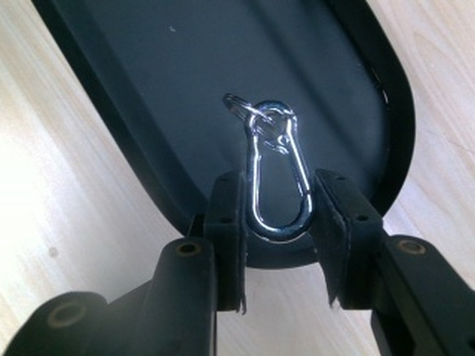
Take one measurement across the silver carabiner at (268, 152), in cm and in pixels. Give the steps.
True size: about 4.8 cm
Endpoints: (259, 104), (286, 242)
Apparent size = sqrt((286 - 259)^2 + (242 - 104)^2) = 141 px
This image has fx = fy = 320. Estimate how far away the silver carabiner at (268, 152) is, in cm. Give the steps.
Distance from the camera = focal length * true size / apparent size = 320 * 4.8 / 141 = 10.9 cm
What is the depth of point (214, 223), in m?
0.08
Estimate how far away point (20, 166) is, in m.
0.20
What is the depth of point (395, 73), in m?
0.18
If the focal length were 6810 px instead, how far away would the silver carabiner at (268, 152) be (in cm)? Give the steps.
Distance from the camera = focal length * true size / apparent size = 6810 * 4.8 / 141 = 231.8 cm
